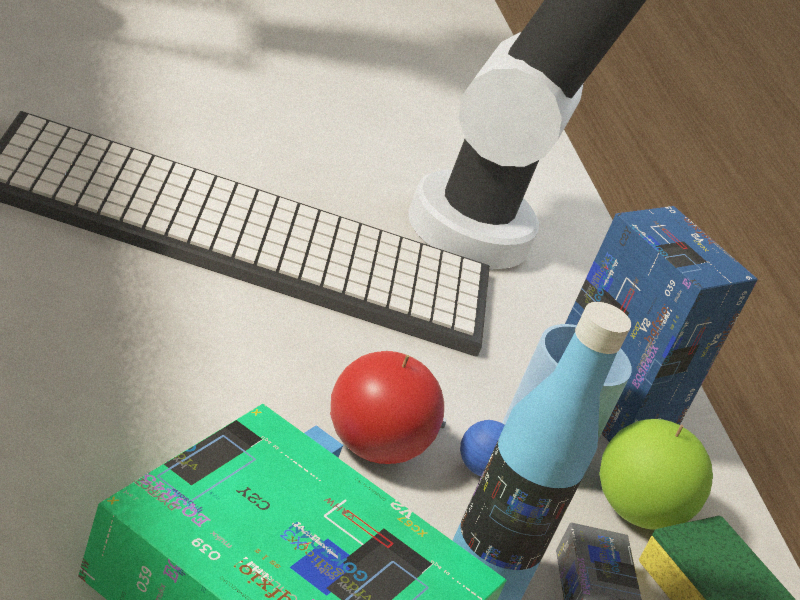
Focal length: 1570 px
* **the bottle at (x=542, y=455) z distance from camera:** 99 cm.
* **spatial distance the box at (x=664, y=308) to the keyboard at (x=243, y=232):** 36 cm.
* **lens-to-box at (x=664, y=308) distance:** 120 cm.
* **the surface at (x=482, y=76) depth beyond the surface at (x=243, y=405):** 18 cm.
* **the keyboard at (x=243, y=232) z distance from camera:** 132 cm.
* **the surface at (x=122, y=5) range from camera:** 162 cm.
